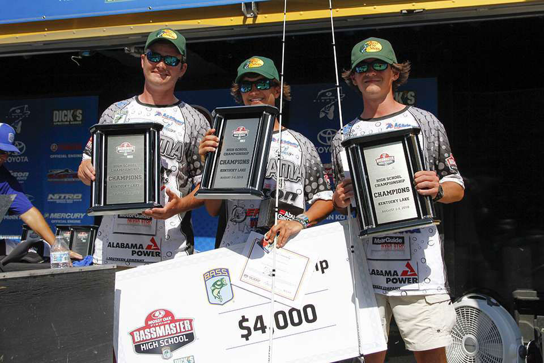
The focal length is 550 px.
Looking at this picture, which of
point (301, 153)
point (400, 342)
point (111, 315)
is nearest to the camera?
point (111, 315)

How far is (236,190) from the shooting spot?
2428 mm

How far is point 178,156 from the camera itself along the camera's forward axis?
2.89 metres

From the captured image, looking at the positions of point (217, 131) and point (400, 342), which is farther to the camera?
point (400, 342)

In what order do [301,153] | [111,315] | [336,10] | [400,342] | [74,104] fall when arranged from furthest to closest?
[74,104], [400,342], [336,10], [301,153], [111,315]

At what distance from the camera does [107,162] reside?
2.68 m

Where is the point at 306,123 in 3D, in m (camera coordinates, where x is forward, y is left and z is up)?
(4.73, -0.30, 0.49)

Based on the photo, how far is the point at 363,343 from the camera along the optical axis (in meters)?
2.47

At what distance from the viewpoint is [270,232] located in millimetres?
2516

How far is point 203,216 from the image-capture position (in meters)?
4.84

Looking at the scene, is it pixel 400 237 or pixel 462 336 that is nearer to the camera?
pixel 400 237

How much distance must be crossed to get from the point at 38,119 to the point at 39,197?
785 mm

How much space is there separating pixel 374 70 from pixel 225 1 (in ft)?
4.30

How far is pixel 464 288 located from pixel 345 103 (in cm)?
179

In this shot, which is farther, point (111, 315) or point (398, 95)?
point (398, 95)

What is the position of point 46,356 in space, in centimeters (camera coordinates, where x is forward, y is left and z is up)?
(200, 82, -63)

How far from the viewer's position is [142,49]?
12.7 ft

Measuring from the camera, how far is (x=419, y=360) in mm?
2580

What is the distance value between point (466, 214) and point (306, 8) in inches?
85.8

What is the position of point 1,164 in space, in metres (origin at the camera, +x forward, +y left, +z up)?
(4.10, 2.01, 0.12)

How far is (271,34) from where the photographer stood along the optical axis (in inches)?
139

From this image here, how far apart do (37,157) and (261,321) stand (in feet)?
12.5

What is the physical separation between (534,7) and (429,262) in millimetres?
1649
